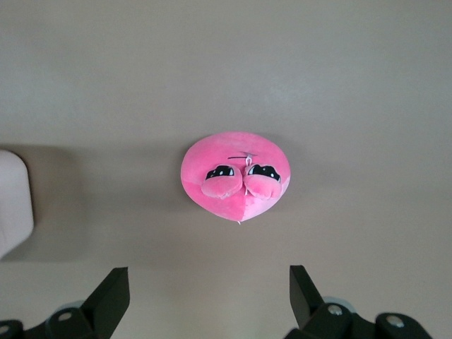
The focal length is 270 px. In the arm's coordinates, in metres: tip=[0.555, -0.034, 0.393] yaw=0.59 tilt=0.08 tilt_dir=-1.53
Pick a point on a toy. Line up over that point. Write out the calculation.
Toy: at (236, 172)
Spot straight below the gripper: (223, 188)
Error right in the picture ≈ 0.016 m
Error up in the picture ≈ 0.017 m
Picture right, in the arm's axes = (cos(yaw), sin(yaw)) = (cos(0.59), sin(0.59)) = (0.831, 0.556)
Picture up, in the arm's axes = (-sin(yaw), cos(yaw)) = (-0.556, 0.831)
Move = error right × picture right + error up × picture up = 0.016 × (0.831, 0.556) + 0.017 × (-0.556, 0.831) = (0.004, 0.023) m
Target = tip + move = (0.555, -0.034) + (0.004, 0.023) = (0.559, -0.011) m
Length of the move = √(0.004² + 0.023²) = 0.023 m
Lined up before the move (within 0.02 m)? 0.023 ≥ 0.02, so no
